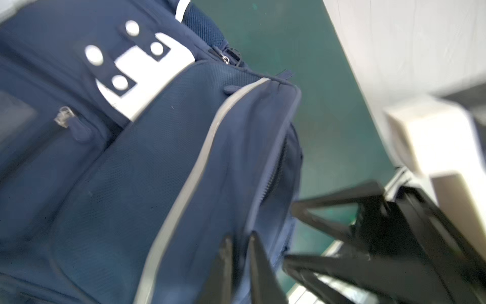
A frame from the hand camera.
Q: Relative to my gripper, is the bag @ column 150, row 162 on the left or the right? Format: JSON
A: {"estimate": "left"}
Q: What's the z-distance of the bag from the camera (inches)? No need to be exact. Format: JSON
A: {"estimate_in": 6}
